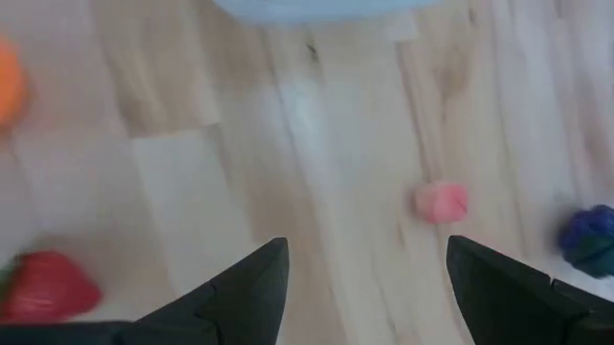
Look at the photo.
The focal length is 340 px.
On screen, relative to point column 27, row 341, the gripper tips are higher.
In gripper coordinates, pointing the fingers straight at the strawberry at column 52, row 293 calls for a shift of 122 millimeters to the left and 28 millimeters down.
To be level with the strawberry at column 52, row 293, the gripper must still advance 14 millimeters.
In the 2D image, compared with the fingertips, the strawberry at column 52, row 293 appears lower.
